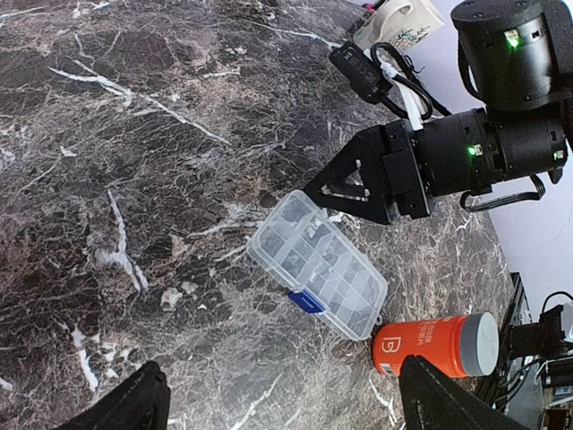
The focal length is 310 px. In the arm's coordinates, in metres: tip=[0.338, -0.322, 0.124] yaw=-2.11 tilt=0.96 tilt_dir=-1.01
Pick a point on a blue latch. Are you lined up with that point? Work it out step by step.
Blue latch: at (303, 299)
Going straight down, the gripper lands at: (191, 356)
Gap right in the image ≈ 0.084 m
Gap up in the image ≈ 0.044 m
Image right, in the arm's axes = (cos(yaw), sin(yaw)) = (cos(-2.11), sin(-2.11)) = (-0.513, -0.858)
Image up, in the arm's axes = (-sin(yaw), cos(yaw)) = (0.858, -0.513)
Move = gap right × image right + gap up × image up = 0.084 × (-0.513, -0.858) + 0.044 × (0.858, -0.513) = (-0.005, -0.095) m
Target = tip + move = (0.338, -0.322) + (-0.005, -0.095) = (0.333, -0.417) m
Length of the move = √((-0.005)² + (-0.095)²) = 0.095 m
Lined up (within 0.02 m)? 0.095 ≥ 0.02, so no
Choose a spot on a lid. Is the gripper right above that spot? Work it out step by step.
Lid: at (480, 336)
Going straight down, the gripper lands at: (191, 356)
Gap right in the image ≈ 0.174 m
Gap up in the image ≈ 0.001 m
Image right, in the arm's axes = (cos(yaw), sin(yaw)) = (cos(-2.11), sin(-2.11)) = (-0.513, -0.858)
Image up, in the arm's axes = (-sin(yaw), cos(yaw)) = (0.858, -0.513)
Move = gap right × image right + gap up × image up = 0.174 × (-0.513, -0.858) + 0.001 × (0.858, -0.513) = (-0.088, -0.150) m
Target = tip + move = (0.338, -0.322) + (-0.088, -0.150) = (0.250, -0.472) m
Length of the move = √((-0.088)² + (-0.150)²) = 0.174 m
Lined up (within 0.02 m)? 0.174 ≥ 0.02, so no
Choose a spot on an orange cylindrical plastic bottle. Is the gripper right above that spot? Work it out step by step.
Orange cylindrical plastic bottle: at (460, 345)
Going straight down, the gripper lands at: (191, 356)
Gap right in the image ≈ 0.168 m
Gap up in the image ≈ -0.003 m
Image right, in the arm's axes = (cos(yaw), sin(yaw)) = (cos(-2.11), sin(-2.11)) = (-0.513, -0.858)
Image up, in the arm's axes = (-sin(yaw), cos(yaw)) = (0.858, -0.513)
Move = gap right × image right + gap up × image up = 0.168 × (-0.513, -0.858) + (-0.003) × (0.858, -0.513) = (-0.089, -0.143) m
Target = tip + move = (0.338, -0.322) + (-0.089, -0.143) = (0.249, -0.465) m
Length of the move = √((-0.089)² + (-0.143)²) = 0.168 m
Lined up (within 0.02 m)? 0.168 ≥ 0.02, so no
